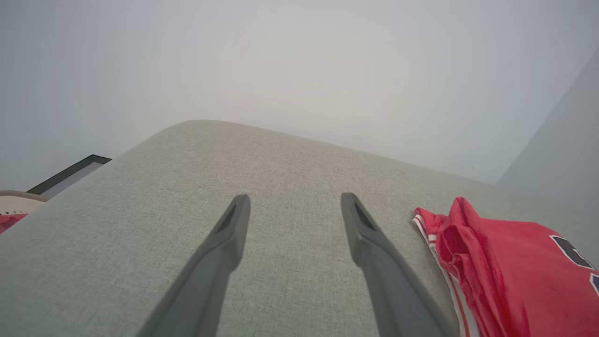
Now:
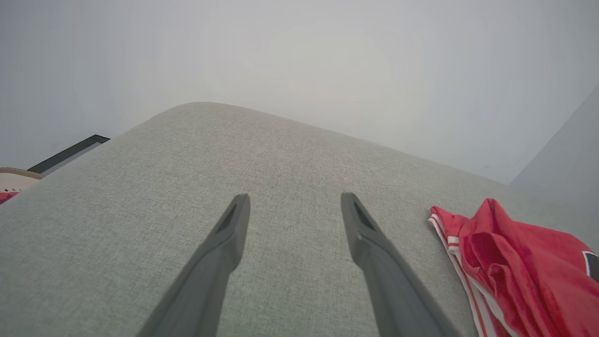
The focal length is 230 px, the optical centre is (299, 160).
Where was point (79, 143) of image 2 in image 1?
[76, 164]
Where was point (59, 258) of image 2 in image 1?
[74, 271]
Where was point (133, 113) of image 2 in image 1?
[129, 133]
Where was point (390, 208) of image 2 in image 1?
[377, 211]
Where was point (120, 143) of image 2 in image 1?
[122, 163]
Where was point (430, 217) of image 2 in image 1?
[414, 217]
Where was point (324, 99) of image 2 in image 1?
[314, 111]
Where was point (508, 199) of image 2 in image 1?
[489, 197]
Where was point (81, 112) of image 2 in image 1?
[78, 133]
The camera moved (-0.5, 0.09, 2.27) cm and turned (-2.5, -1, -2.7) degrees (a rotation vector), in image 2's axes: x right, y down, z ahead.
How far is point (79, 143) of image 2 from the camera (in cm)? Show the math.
Match in image 1: (76, 164)
Lens distortion: too large to triangulate
Estimated depth ≈ 75.8 cm
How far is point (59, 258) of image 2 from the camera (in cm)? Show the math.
Match in image 1: (74, 271)
Lens distortion: too large to triangulate
Estimated depth ≈ 16.5 cm
